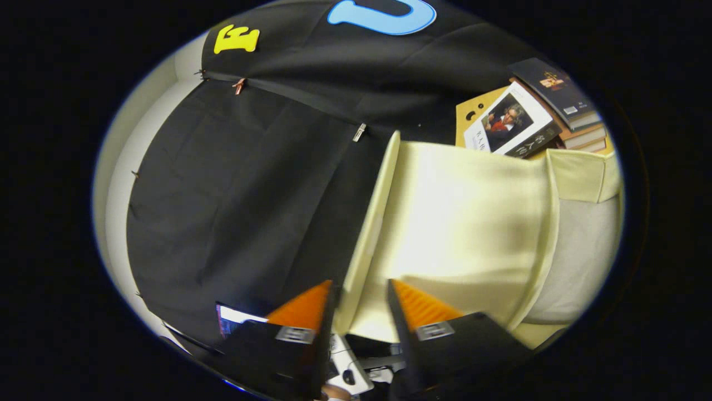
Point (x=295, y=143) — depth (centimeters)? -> The camera is 69.3cm from point (x=295, y=143).
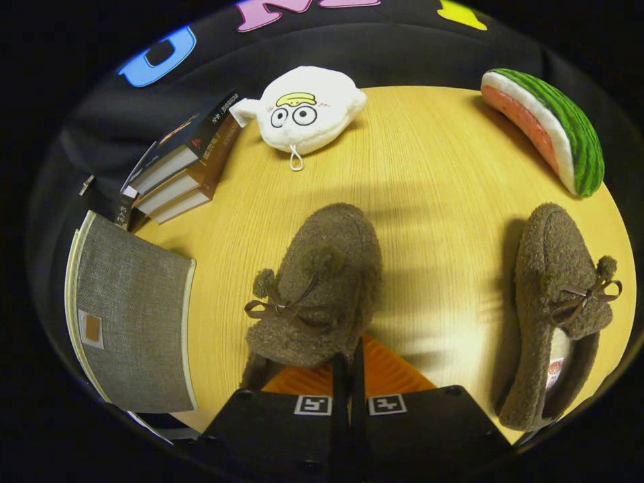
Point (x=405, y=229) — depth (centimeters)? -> The camera is 20.2cm from point (x=405, y=229).
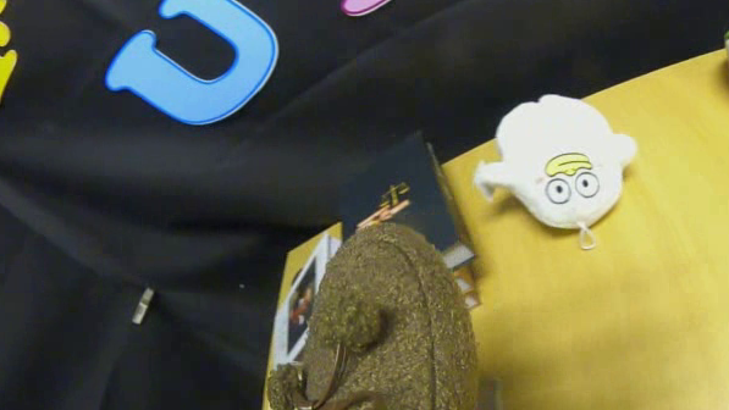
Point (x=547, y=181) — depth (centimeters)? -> The camera is 41.4cm from point (x=547, y=181).
